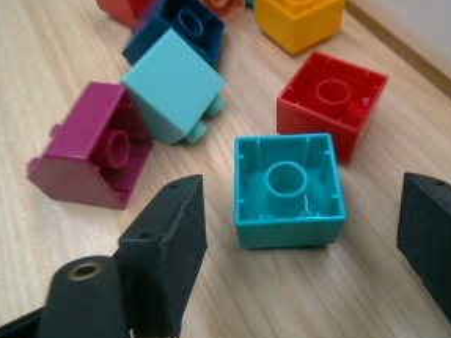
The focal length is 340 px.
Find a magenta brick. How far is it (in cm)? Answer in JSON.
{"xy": [93, 146], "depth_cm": 10.2}
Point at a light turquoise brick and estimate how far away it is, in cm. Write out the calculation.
Position in the image: (176, 87)
Edge pixels: (144, 124), (206, 61)
Size in pixels = √((206 - 144)² + (124 - 61)²) = 88 px
True size ≈ 3.5 cm
Distance from the camera = focal length × true size / size in pixels = 340 × 3.5 / 88 = 13.5 cm
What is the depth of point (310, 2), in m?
0.159
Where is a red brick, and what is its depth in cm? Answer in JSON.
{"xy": [333, 102], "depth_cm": 12.2}
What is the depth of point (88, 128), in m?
0.104
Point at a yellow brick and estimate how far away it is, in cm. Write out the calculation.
Position in the image: (299, 13)
Edge pixels: (255, 19), (341, 19)
Size in pixels = 341 - 255 = 86 px
True size ≈ 4.3 cm
Distance from the camera = focal length × true size / size in pixels = 340 × 4.3 / 86 = 17.0 cm
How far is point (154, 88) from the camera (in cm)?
12.1
